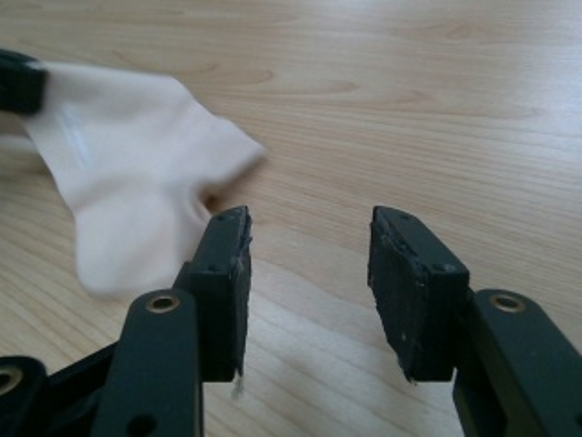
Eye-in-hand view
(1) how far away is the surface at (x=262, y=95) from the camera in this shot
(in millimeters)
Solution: 216mm
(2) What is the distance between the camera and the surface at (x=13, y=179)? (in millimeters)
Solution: 213mm
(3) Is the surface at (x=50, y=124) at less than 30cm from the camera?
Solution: yes
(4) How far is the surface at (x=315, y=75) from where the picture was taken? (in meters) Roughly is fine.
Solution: 0.22m
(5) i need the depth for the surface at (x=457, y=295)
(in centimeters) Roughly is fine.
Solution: 7cm
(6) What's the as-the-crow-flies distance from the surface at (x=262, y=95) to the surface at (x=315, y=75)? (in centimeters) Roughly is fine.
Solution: 3cm
